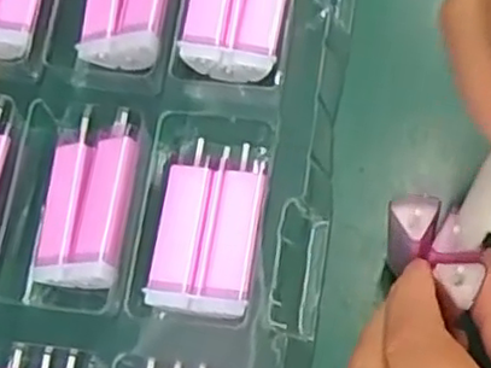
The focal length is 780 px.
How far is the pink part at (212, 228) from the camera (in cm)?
30.9
